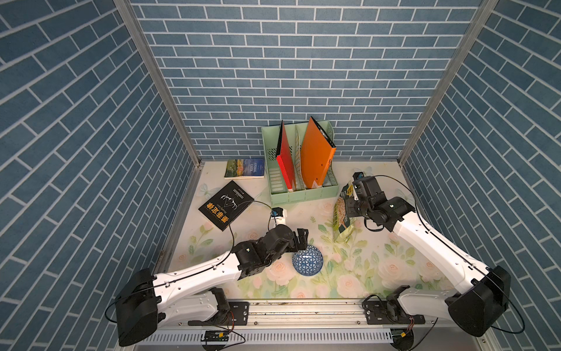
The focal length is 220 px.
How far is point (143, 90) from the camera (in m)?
0.827
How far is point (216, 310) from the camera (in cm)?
62.0
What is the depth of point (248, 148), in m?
1.210
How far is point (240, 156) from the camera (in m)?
1.249
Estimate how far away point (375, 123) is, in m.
1.086
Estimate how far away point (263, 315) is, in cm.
75.7
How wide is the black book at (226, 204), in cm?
20.6
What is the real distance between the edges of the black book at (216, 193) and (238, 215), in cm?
14.8
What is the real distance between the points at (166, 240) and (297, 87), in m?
0.898
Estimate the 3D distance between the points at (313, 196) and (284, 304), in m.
0.470
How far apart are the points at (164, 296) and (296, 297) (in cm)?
49.5
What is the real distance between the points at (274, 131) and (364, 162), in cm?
56.9
